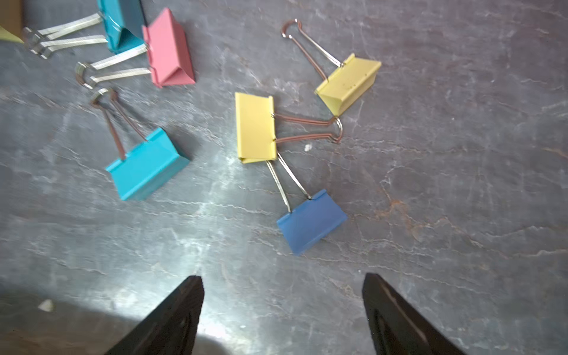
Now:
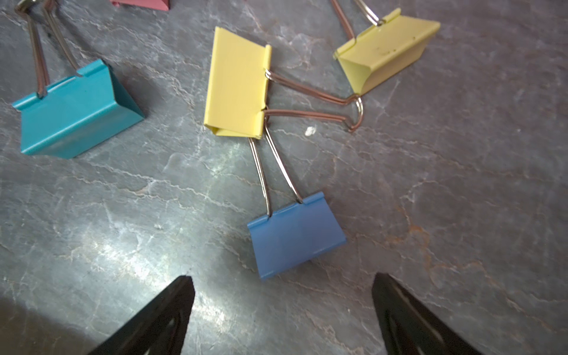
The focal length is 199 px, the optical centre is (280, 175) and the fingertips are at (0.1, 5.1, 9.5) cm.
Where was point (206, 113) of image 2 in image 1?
[238, 150]
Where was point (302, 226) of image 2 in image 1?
[314, 215]
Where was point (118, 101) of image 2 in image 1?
[179, 153]
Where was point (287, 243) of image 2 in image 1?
[307, 228]
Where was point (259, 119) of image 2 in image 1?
[273, 146]
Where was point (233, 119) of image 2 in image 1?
[256, 150]
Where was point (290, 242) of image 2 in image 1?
[309, 227]
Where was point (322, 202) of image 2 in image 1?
[325, 196]
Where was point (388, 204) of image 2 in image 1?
[372, 188]
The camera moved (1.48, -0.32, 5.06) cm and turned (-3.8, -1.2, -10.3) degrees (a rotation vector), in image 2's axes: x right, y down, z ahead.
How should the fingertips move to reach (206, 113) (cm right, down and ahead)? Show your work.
Match in image 1: (238, 150)
Lens distortion: small
With the camera's turn undone = (238, 150) rotated by (3.8, 1.2, 10.3) degrees = (248, 130)
Shift in x = 248 - 206 = 42 px
Pixels from centre = 248 - 280 = -32 px
Depth = (focal length × move right - pixels from centre × move ahead) / shift = (199 × 1.48 - (-32) × 5.06) / 42 = (294.52 - (-161.92)) / 42 = 456.44 / 42 = 10.9 cm
Right of the camera ≈ -4.1 cm
Down from the camera ≈ -3.1 cm
From the fingertips = (right, down, depth) - fingertips = (-4.1, -3.1, 10.9) - (0.1, 5.1, 9.5) = (-4.2, -8.2, 1.4) cm
Would the fingertips close on that exact spot? no
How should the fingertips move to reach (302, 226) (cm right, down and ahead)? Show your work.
Match in image 1: (314, 215)
Lens distortion: small
With the camera's turn undone = (314, 215) rotated by (3.8, 1.2, 10.3) degrees = (311, 207)
Shift in y = 207 - 226 = -19 px
Pixels from centre = 207 - 175 = 32 px
Depth = (focal length × move down - pixels from centre × move ahead) / shift = (199 × (-0.32) - 32 × 5.06) / (-19) = (-63.68 - 161.92) / (-19) = -225.6 / (-19) = 11.9 cm
Right of the camera ≈ 1.3 cm
Down from the camera ≈ 2.8 cm
From the fingertips = (right, down, depth) - fingertips = (1.3, 2.8, 11.9) - (0.1, 5.1, 9.5) = (1.2, -2.3, 2.4) cm
Would the fingertips close on that exact spot? no
